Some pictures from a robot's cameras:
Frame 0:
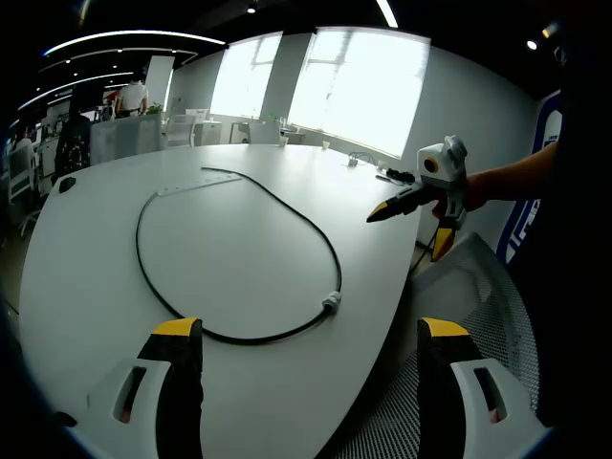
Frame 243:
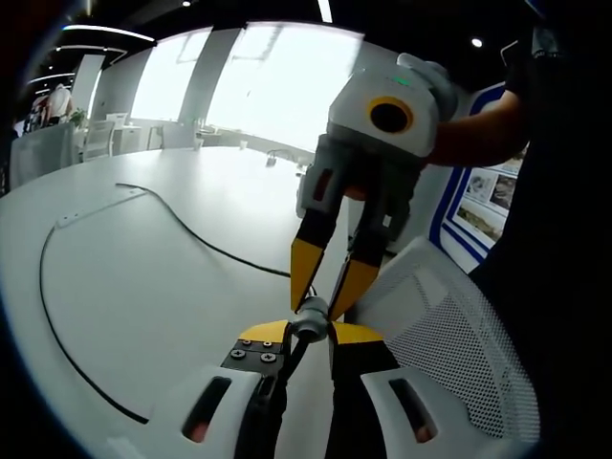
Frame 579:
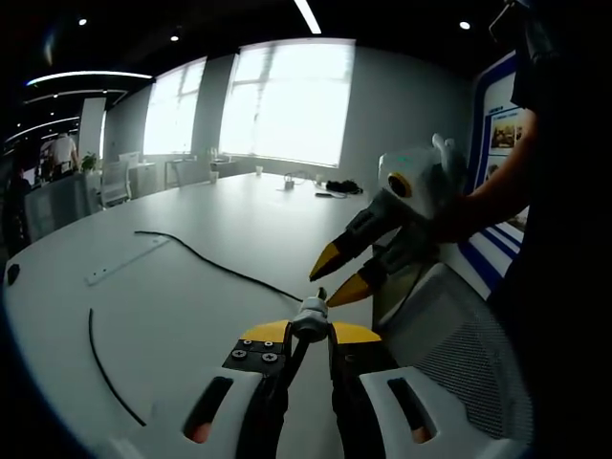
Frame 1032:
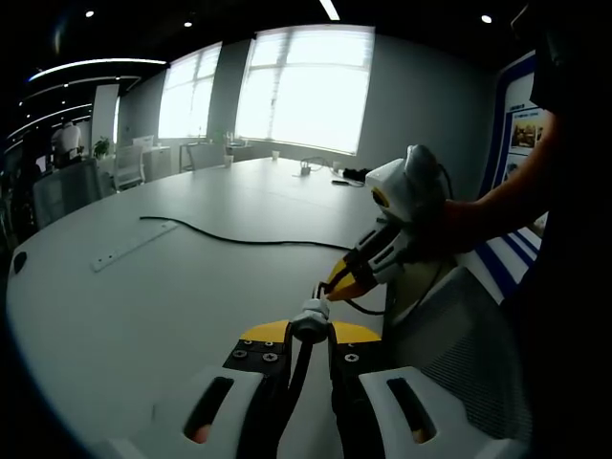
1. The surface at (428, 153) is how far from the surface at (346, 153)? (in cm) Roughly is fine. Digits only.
237
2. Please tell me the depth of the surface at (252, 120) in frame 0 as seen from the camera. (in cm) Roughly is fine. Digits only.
342
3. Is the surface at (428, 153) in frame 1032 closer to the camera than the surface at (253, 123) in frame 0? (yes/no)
yes
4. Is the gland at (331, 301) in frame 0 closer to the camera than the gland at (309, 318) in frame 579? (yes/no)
no
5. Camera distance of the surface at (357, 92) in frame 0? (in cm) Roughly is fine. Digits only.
228
